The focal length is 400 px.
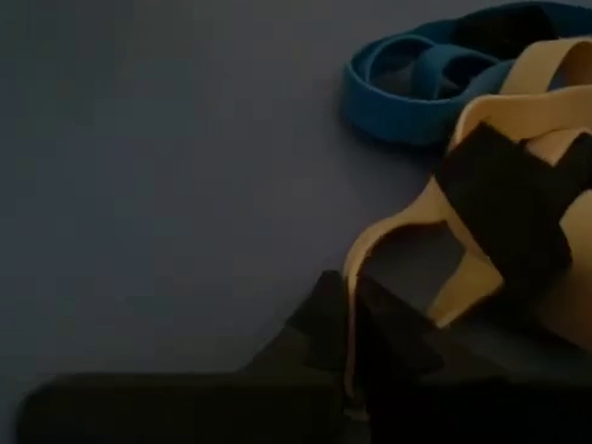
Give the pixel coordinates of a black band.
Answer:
(509,211)

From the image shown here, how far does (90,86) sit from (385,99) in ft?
0.33

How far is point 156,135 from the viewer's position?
0.437 ft

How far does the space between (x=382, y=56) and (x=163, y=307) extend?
121 mm

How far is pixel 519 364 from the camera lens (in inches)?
4.43

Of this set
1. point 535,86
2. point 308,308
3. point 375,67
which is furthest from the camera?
point 375,67

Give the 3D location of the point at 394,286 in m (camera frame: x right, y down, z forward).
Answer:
(0.030, 0.020, 0.121)

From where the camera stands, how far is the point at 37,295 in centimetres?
10.2

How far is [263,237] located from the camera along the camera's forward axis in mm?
121

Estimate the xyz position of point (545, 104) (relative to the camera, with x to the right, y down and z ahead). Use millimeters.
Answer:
(82, -39, 126)

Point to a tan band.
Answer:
(370, 238)

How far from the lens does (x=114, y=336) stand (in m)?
0.10

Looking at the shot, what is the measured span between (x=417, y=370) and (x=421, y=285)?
67mm

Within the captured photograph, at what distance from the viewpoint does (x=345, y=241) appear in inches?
4.95

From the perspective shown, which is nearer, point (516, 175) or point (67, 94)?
point (516, 175)

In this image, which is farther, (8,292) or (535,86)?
(535,86)

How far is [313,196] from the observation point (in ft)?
0.43

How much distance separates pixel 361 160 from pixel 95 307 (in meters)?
0.10

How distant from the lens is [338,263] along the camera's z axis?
0.397 ft
